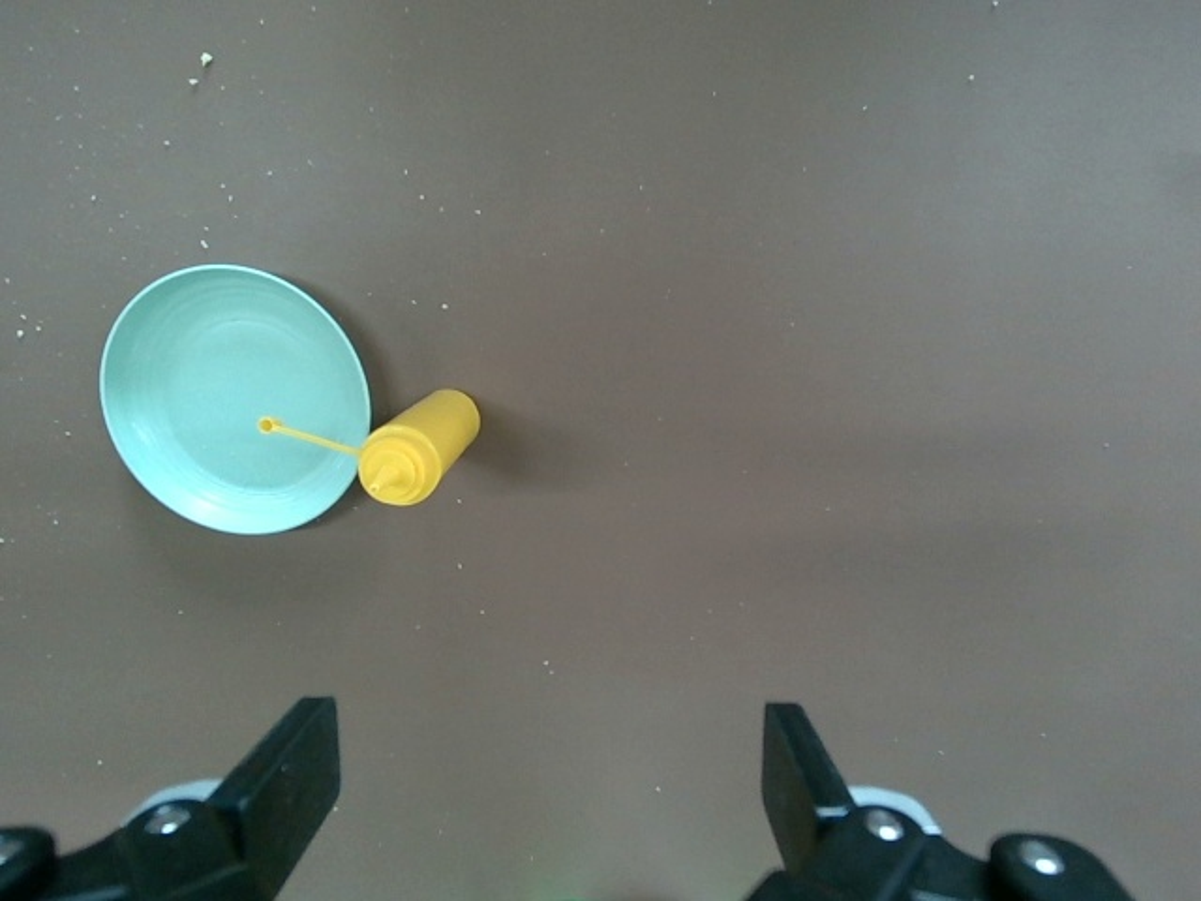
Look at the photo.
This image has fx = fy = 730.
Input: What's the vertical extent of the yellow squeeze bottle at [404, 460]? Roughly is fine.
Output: ~159 mm.
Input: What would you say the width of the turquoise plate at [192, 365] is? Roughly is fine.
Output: ~196 mm.
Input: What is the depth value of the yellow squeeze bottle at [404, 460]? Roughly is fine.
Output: ~404 mm.
